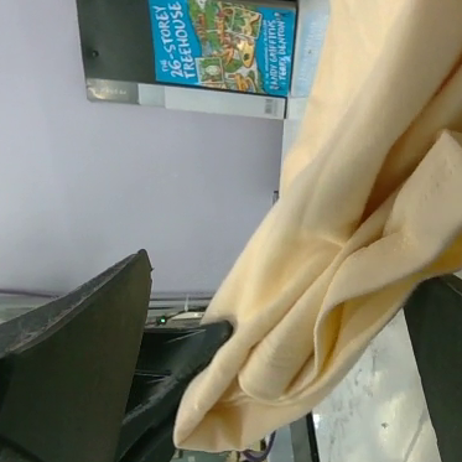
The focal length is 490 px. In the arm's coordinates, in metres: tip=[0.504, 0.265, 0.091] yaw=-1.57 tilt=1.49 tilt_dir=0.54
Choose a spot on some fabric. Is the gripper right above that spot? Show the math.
Fabric: at (461, 76)
Where the gripper would land: (327, 261)
Offset right in the image: about 0.043 m
Offset up in the image: about 0.045 m
Image right, in the arm's axes = (cos(yaw), sin(yaw)) = (cos(-1.57), sin(-1.57)) = (0.001, -1.000)
Image up, in the arm's axes = (-sin(yaw), cos(yaw)) = (1.000, 0.001)
Move = offset right * image right + offset up * image up = 0.043 * (0.001, -1.000) + 0.045 * (1.000, 0.001) = (0.045, -0.043) m
Target = tip + move = (0.504, 0.265) + (0.045, -0.043) = (0.549, 0.222) m
Length of the move = sqrt(0.045^2 + (-0.043)^2) = 0.062 m
Lined up (within 0.02 m)? 0.062 >= 0.02, so no
